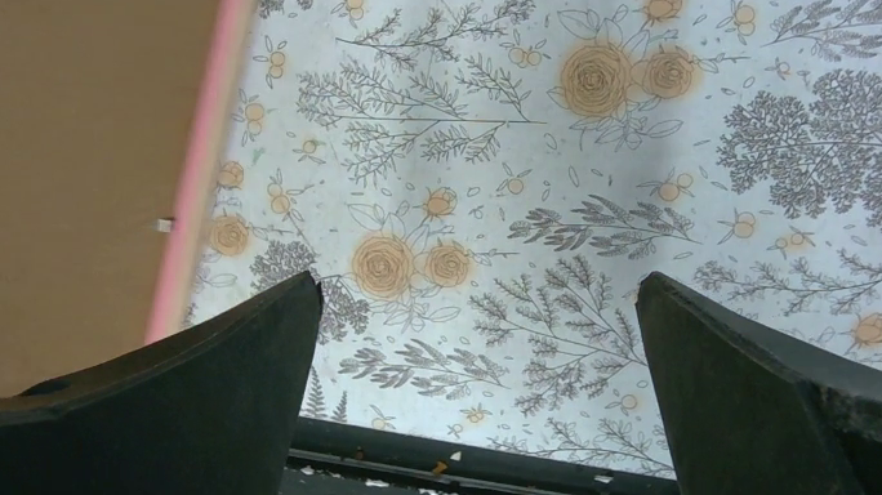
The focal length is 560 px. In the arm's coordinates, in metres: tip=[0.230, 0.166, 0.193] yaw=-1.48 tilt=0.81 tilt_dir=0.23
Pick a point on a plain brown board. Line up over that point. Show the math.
Plain brown board: at (35, 108)
Going straight down, the gripper lands at: (526, 224)
Offset right in the image ≈ -0.231 m
Offset up in the image ≈ 0.063 m
Image right, in the arm's axes = (cos(yaw), sin(yaw)) = (cos(-1.48), sin(-1.48)) = (0.091, -0.996)
Image up, in the arm's axes = (-sin(yaw), cos(yaw)) = (0.996, 0.091)
Move = offset right × image right + offset up × image up = -0.231 × (0.091, -0.996) + 0.063 × (0.996, 0.091) = (0.042, 0.236) m
Goal = tip + move = (0.230, 0.166) + (0.042, 0.236) = (0.272, 0.402) m
Distance to move = √(0.042² + 0.236²) = 0.240 m
Lined up already (within 0.02 m)? 0.240 ≥ 0.02, so no
